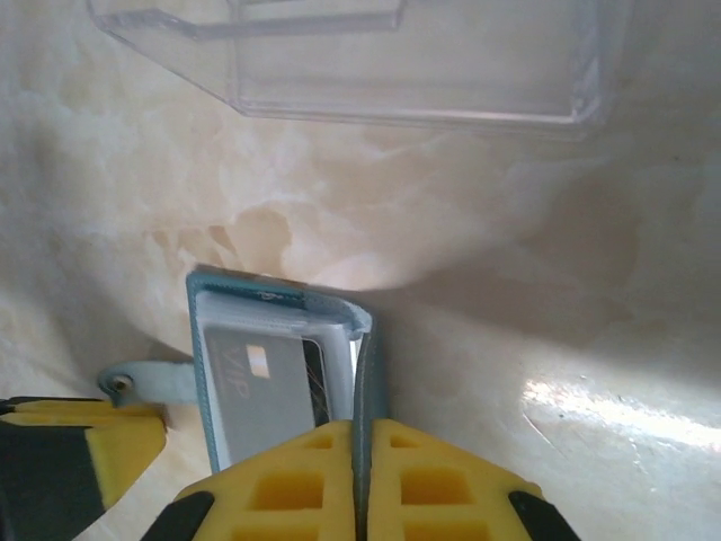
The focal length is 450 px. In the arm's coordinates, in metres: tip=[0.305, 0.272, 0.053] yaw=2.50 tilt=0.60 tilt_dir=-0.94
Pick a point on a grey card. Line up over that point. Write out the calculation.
Grey card: at (254, 390)
Spot straight below the gripper: (443, 363)
Gap right in the picture ≈ -0.066 m
Gap up in the picture ≈ -0.025 m
Picture right, in the arm's axes = (cos(yaw), sin(yaw)) = (cos(2.50), sin(2.50)) = (-0.801, 0.598)
Picture up, in the arm's axes = (-sin(yaw), cos(yaw)) = (-0.598, -0.801)
Move = gap right * picture right + gap up * picture up = -0.066 * (-0.801, 0.598) + (-0.025) * (-0.598, -0.801) = (0.068, -0.019) m
New position = tip + move = (0.305, 0.272) + (0.068, -0.019) = (0.373, 0.253) m
Length of the move = sqrt(0.068^2 + (-0.019)^2) = 0.071 m
Lined up before the move (within 0.02 m)? 0.071 >= 0.02, so no
